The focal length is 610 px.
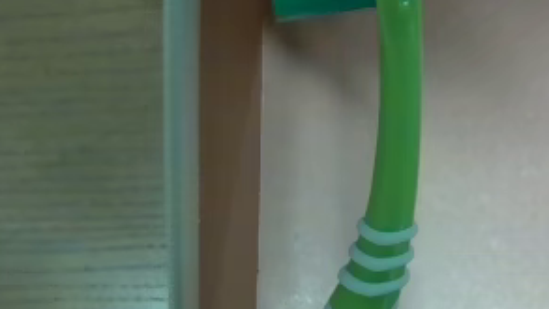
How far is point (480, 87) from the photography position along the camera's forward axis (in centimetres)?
15.7

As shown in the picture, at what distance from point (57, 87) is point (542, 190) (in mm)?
132

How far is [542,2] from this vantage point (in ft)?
0.498

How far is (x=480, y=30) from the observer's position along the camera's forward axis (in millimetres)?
155

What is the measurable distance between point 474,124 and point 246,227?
0.223 ft

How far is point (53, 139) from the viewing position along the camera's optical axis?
16.7cm

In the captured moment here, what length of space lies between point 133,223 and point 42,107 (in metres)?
0.038

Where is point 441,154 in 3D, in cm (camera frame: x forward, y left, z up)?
(16.1, -4.5, 0.0)

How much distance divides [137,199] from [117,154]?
0.52 inches

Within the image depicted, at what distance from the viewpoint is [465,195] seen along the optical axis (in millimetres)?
164

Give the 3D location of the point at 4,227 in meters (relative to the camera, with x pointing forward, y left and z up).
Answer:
(0.174, 0.074, -0.021)

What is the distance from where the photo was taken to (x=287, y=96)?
162 millimetres

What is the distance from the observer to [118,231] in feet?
0.563

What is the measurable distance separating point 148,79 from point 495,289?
112mm

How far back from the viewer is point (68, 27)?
0.526 ft

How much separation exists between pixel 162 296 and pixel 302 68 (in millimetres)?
76

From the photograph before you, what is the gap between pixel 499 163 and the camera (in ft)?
0.529

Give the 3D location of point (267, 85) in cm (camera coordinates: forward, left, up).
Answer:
(16.2, 0.2, 1.8)
